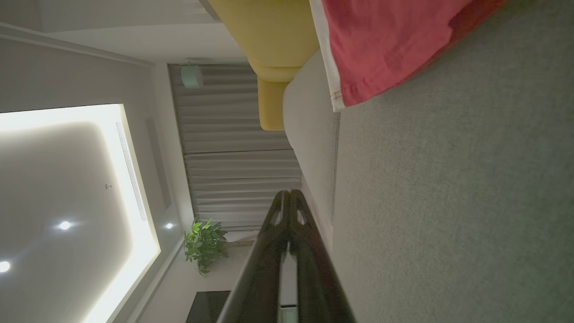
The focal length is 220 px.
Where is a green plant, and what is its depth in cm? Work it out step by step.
Position in the image: (204, 244)
Edge pixels: (184, 247), (224, 245)
Span in pixels = √((224 − 184)² + (247 − 245)²) = 40 px
Real span ≈ 59.6 cm
Depth = focal length × real span ÷ span in pixels = 220 × 59.6 ÷ 40 = 327.8 cm
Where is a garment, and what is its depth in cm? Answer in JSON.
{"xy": [385, 44], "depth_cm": 14.7}
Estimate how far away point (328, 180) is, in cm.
62.7
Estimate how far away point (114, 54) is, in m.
2.40
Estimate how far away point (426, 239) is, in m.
0.17
